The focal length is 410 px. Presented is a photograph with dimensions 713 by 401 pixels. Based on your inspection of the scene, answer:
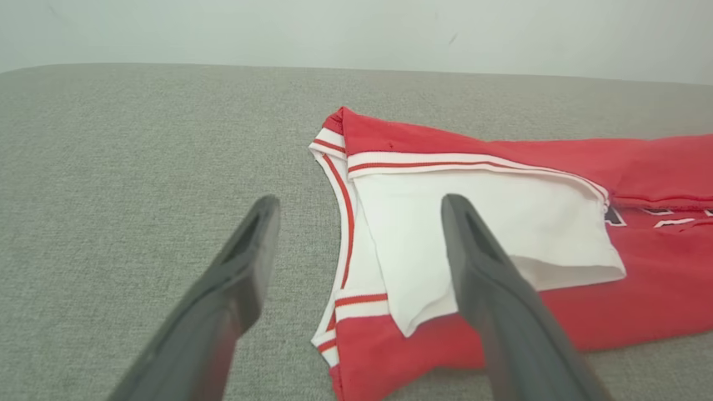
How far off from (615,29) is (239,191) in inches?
26.28

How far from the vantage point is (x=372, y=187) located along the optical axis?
0.253 metres

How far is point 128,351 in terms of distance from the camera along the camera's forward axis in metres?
0.188

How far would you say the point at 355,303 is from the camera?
0.193 metres

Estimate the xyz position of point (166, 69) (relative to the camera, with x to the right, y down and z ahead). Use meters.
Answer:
(-0.206, -0.142, 0.432)

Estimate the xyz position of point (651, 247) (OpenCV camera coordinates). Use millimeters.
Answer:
(172, 27, 231)

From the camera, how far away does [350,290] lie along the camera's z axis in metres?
0.199

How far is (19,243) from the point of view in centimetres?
22.8

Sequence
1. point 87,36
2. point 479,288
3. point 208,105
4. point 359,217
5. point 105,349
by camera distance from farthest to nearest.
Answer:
point 87,36
point 208,105
point 359,217
point 105,349
point 479,288

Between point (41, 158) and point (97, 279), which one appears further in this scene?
point (41, 158)

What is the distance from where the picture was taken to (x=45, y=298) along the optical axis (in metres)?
0.204

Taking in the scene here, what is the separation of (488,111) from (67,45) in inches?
24.18

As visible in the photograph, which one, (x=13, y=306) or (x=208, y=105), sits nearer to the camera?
(x=13, y=306)

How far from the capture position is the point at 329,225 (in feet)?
0.804

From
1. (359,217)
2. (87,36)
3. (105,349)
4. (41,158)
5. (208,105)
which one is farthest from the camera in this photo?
(87,36)

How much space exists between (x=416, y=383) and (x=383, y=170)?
0.421ft

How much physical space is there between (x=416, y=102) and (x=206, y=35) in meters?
0.384

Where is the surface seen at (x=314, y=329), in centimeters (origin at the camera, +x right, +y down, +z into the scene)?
(-2.0, 6.3, 19.9)

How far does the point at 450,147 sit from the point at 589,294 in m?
0.120

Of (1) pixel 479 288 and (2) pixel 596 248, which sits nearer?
(1) pixel 479 288

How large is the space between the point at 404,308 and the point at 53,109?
0.359m

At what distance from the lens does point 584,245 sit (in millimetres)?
205

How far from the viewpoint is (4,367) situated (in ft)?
0.585
